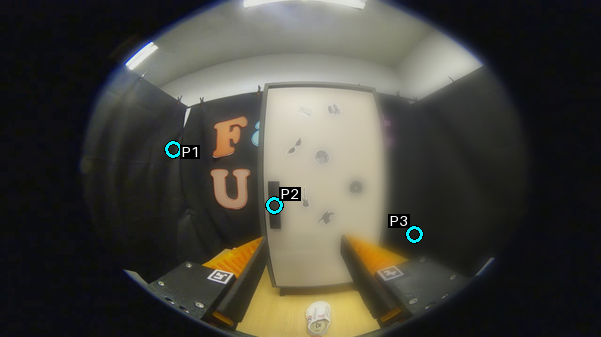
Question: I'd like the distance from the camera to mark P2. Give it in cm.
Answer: 37.4 centimetres.

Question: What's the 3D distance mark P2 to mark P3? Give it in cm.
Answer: My estimate is 126.1 centimetres.

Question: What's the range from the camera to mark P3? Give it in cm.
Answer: Around 95.9 centimetres.

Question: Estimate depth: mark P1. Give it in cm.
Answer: The camera is 89.3 centimetres from mark P1.

